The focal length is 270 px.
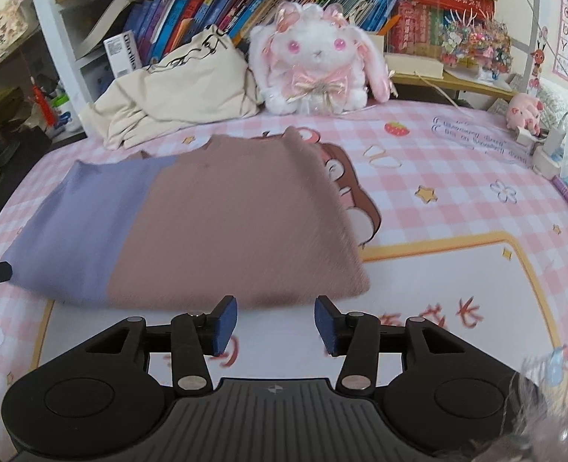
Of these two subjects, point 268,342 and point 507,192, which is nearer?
point 268,342

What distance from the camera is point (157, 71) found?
0.407 m

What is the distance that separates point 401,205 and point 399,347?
0.694ft

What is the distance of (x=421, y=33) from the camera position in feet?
1.273

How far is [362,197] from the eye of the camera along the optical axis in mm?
278

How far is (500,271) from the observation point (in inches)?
8.06

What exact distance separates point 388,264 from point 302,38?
303mm

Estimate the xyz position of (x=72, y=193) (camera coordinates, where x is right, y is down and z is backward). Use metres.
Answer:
(-0.293, -0.053, -0.302)

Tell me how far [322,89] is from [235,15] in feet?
0.763

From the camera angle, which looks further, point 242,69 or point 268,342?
point 242,69

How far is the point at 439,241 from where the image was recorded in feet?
0.769

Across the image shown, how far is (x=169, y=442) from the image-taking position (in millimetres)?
36

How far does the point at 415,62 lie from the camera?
41.2cm

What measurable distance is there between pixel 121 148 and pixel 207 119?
0.531 ft

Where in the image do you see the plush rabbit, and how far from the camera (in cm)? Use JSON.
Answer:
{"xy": [320, 58], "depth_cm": 32.4}

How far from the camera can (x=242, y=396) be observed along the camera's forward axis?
0.051 metres

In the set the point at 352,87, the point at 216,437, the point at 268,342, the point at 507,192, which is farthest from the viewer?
the point at 352,87

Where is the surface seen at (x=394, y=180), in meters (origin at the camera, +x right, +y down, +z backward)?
(0.125, -0.057, -0.293)
